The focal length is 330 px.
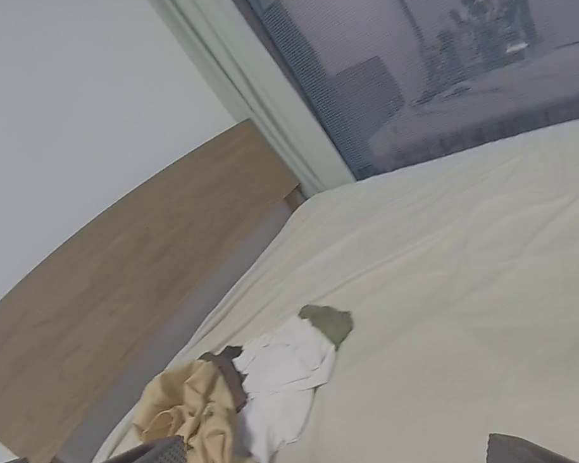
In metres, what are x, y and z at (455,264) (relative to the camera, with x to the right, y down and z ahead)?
(0.313, 0.057, 0.569)

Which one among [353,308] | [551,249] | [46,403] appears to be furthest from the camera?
[46,403]

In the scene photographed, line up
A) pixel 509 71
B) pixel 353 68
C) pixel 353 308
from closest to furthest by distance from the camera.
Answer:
pixel 353 308
pixel 509 71
pixel 353 68

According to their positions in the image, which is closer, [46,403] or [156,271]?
[46,403]

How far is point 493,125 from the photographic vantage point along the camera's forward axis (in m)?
1.103

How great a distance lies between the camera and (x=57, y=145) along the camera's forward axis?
1002 millimetres

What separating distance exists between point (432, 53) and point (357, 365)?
113.2cm

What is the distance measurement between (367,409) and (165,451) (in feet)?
1.427

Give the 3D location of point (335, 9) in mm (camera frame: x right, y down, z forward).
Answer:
(155, -881, 1175)

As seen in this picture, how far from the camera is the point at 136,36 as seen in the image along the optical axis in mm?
1268

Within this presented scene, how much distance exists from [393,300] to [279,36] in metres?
1.288

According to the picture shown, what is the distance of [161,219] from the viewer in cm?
111.1

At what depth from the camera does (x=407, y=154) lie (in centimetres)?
138.8

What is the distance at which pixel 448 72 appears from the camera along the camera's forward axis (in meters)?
1.090

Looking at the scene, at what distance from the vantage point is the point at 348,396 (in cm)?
47.3

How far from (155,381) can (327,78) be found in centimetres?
130.8

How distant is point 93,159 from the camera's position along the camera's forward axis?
3.529 feet

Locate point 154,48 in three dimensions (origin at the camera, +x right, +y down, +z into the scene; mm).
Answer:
(-594, -791, 1314)

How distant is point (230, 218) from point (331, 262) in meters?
0.542

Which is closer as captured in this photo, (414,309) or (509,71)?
(414,309)

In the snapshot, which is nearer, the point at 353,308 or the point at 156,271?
the point at 353,308

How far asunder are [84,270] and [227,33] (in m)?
1.001

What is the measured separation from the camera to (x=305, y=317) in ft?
2.319
